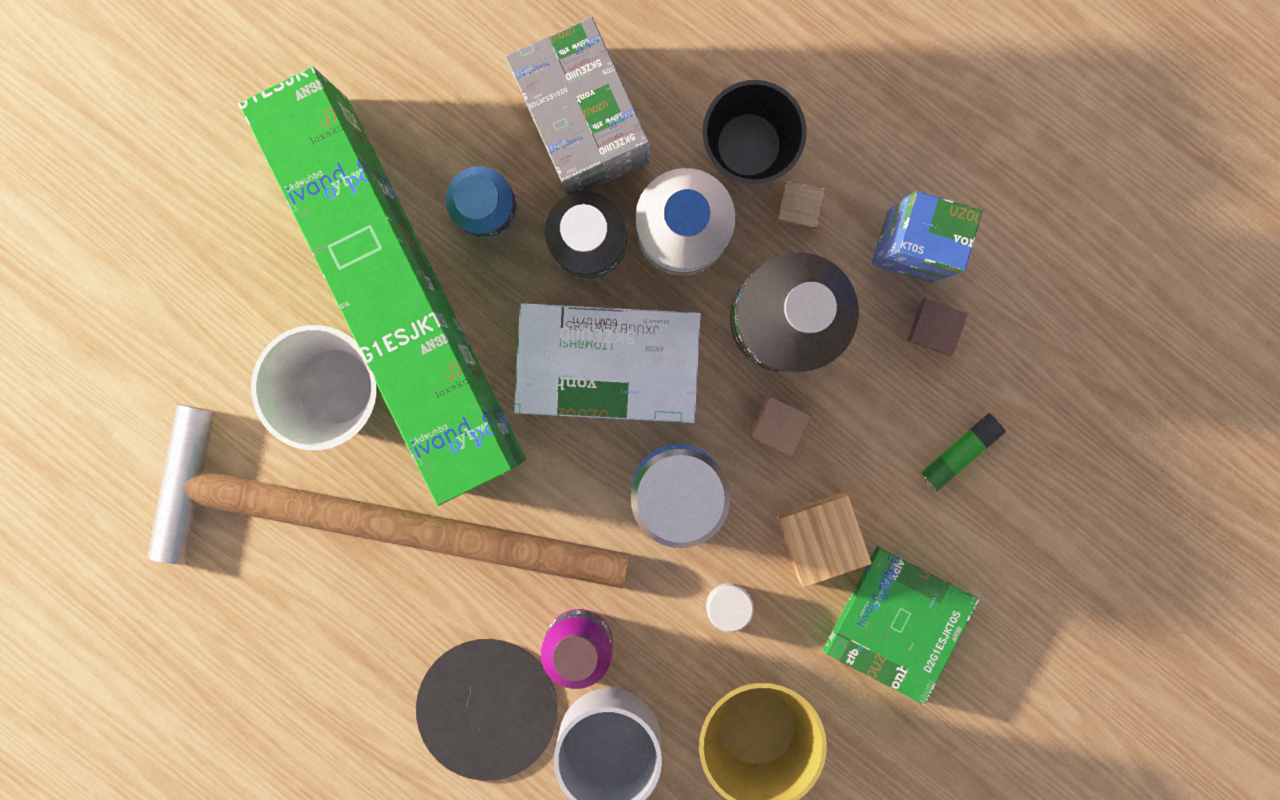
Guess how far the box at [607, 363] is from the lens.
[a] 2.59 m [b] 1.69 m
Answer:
b
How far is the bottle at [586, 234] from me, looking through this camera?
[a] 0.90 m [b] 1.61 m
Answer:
b
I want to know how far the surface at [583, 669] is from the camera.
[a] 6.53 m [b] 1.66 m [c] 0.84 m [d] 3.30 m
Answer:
b
